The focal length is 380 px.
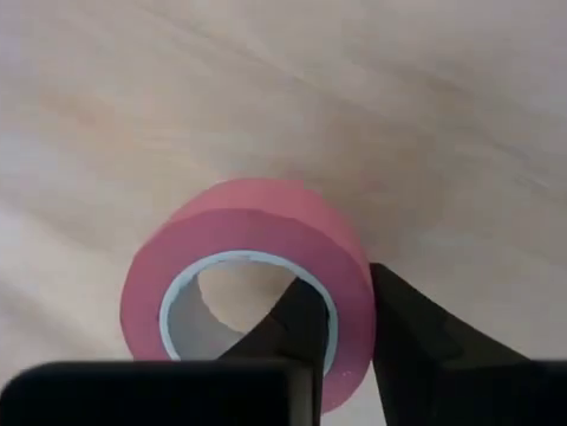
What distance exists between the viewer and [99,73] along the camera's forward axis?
139 mm

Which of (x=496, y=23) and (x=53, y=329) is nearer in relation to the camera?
(x=496, y=23)

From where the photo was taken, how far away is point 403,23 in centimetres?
10.0

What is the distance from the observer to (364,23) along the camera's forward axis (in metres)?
0.104

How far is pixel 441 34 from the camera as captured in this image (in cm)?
9.8

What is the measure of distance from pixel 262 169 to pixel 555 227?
8.8 centimetres

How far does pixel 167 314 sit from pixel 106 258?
8.9 cm

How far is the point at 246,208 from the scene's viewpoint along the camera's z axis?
0.261ft

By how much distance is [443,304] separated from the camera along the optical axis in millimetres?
118

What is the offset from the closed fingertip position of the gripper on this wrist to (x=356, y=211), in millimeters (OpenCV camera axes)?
(6, -20, 11)

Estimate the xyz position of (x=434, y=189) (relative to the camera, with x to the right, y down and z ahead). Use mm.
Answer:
(44, -7, 109)

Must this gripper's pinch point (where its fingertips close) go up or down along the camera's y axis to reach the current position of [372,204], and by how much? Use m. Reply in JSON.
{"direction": "up", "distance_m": 0.022}

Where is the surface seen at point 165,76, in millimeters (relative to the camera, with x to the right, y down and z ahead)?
(-39, -45, 130)

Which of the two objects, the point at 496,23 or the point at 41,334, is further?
the point at 41,334

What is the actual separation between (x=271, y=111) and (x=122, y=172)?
0.214 feet

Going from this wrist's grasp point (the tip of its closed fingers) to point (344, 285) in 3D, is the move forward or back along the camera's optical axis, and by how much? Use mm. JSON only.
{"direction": "back", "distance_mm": 26}

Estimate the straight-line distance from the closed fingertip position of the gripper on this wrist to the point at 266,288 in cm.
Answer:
4.0

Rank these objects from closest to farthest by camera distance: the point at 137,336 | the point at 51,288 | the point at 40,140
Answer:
the point at 137,336
the point at 40,140
the point at 51,288

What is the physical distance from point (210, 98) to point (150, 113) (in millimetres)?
25

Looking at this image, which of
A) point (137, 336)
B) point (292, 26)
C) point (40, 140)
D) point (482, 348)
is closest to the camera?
point (482, 348)

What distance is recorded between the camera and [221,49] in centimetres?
12.0

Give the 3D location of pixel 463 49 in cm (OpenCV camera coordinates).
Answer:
(4.7, -4.3, 9.7)

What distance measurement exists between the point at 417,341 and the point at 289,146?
0.075m

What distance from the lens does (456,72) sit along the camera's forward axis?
9.9 cm

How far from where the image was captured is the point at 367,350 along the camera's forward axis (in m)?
0.085

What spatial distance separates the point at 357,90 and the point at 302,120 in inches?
0.73

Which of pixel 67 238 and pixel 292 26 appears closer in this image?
pixel 292 26
